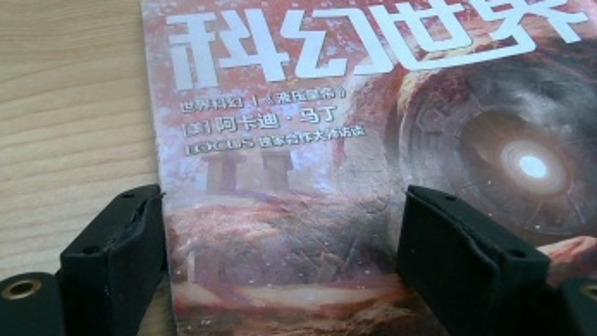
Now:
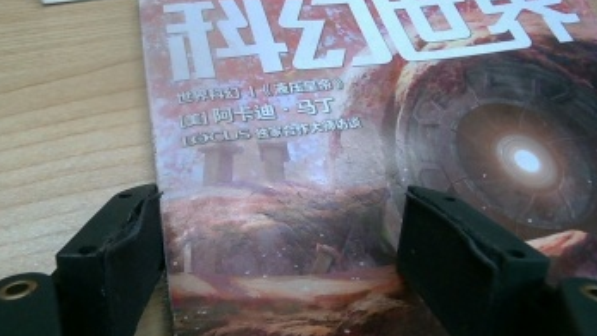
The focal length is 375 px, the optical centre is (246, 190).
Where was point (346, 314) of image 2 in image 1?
moved
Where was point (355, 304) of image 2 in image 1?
moved
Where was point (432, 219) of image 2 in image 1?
on the gripper
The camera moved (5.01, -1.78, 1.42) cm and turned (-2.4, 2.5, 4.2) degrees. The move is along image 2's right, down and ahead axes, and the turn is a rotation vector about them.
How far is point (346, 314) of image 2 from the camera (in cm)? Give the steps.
Same point in image 1: it moved, so can't triangulate
Depth ≈ 8.7 cm
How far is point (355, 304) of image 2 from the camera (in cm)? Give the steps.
Same point in image 1: it moved, so can't triangulate
Depth ≈ 8.8 cm
